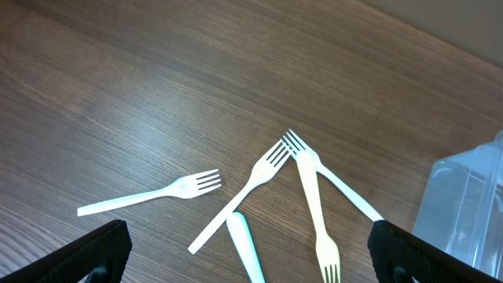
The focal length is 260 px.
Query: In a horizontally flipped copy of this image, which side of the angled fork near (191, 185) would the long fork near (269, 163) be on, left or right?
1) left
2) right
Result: 1) left
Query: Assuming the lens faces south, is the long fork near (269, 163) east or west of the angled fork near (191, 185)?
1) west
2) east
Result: 1) west
